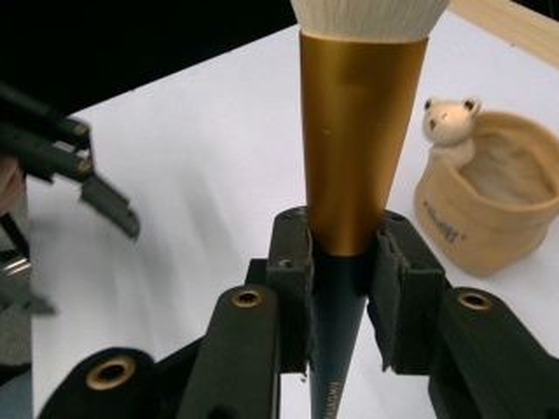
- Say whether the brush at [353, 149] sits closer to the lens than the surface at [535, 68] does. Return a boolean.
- True
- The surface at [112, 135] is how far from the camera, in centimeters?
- 41.5 centimeters.
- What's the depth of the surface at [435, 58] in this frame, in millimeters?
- 381 millimeters.
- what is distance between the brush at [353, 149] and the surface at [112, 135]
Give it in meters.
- 0.402 meters.
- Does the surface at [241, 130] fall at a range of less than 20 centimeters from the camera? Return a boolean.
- False
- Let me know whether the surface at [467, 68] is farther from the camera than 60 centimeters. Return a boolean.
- False
